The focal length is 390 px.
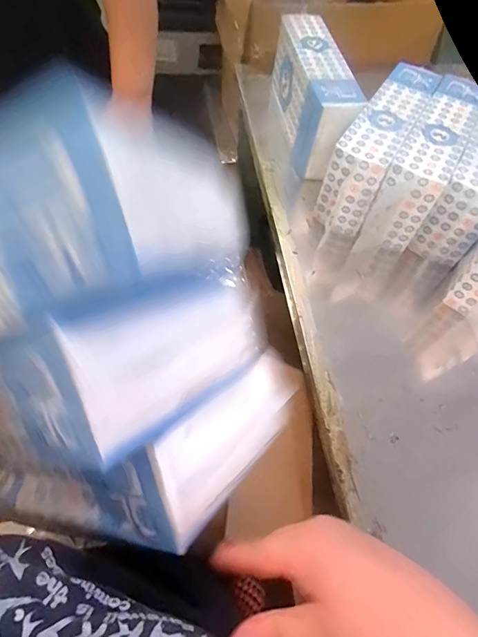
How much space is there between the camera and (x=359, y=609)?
21.0cm

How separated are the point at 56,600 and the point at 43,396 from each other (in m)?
0.107

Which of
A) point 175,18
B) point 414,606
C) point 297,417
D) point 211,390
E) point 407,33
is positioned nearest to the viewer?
point 414,606

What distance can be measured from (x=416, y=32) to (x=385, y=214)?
739 millimetres

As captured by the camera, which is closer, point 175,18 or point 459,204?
point 459,204

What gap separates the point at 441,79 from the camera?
726 mm

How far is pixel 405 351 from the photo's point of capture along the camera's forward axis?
2.577ft

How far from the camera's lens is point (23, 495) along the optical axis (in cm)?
34.2

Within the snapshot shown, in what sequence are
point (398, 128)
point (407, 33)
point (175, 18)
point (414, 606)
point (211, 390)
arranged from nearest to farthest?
point (414, 606), point (211, 390), point (398, 128), point (407, 33), point (175, 18)

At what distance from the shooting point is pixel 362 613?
208mm

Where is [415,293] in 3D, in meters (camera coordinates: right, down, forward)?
(0.342, -0.049, 0.752)

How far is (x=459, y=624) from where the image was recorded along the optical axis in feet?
0.655

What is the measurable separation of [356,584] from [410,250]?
0.606m

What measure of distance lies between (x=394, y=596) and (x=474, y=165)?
2.024ft

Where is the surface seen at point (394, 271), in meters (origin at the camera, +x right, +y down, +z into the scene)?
(0.299, -0.091, 0.745)

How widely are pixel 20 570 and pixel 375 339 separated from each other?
2.407ft

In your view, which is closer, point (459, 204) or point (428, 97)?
point (459, 204)

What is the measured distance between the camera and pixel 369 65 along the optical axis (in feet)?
3.443

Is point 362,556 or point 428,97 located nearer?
point 362,556

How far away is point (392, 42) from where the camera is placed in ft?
3.382

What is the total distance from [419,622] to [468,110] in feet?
2.514

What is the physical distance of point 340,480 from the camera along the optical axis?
0.503 m

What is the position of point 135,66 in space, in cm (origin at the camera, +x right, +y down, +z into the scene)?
(-17.3, -42.0, 64.8)
